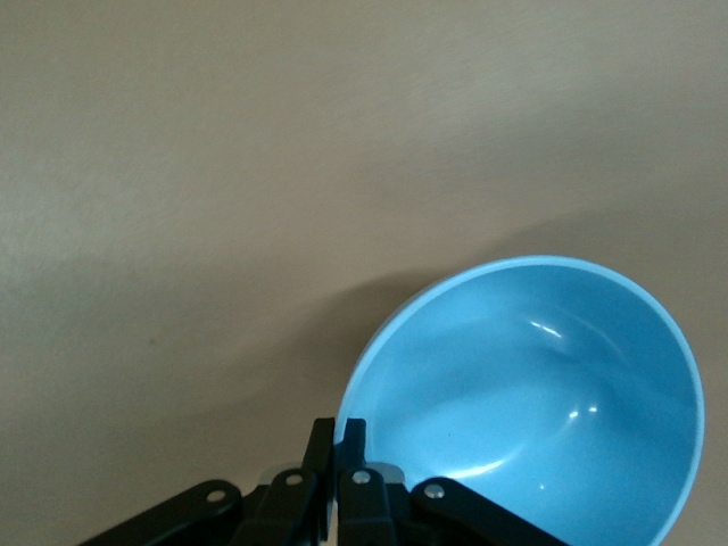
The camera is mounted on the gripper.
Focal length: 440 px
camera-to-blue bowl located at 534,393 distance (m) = 0.179
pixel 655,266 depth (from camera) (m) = 0.232
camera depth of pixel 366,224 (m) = 0.209
